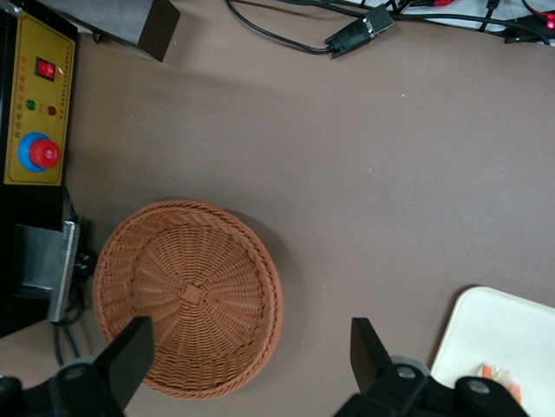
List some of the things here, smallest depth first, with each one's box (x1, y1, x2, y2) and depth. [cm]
1. black cable connector: [325, 4, 394, 58], 44.6 cm
2. white tray: [431, 287, 555, 417], 45.9 cm
3. black yellow control box: [0, 0, 77, 336], 46.5 cm
4. brown wicker basket: [94, 201, 284, 399], 51.5 cm

